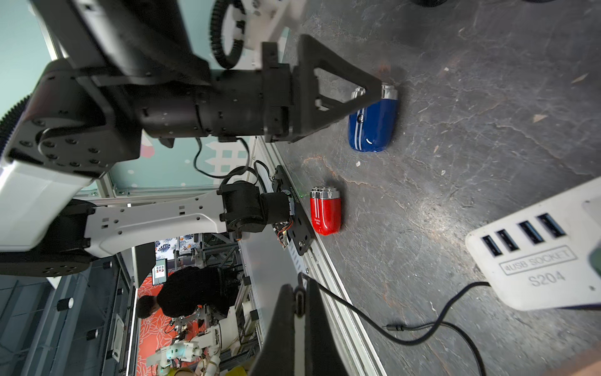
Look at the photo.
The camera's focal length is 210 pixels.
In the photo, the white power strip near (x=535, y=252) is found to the right of the gripper.
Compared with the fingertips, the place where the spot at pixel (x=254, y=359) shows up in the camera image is lower.
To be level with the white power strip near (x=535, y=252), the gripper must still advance 1.3 in.
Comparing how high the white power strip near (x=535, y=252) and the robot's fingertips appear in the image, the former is higher.
